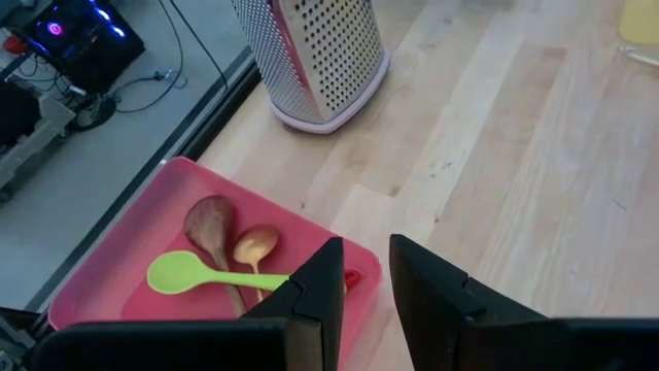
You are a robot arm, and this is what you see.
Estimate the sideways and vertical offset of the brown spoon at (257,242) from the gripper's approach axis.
left by 0.087 m, down by 0.113 m
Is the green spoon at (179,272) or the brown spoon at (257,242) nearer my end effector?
the brown spoon
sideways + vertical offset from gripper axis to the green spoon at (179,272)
left by 0.167 m, down by 0.141 m
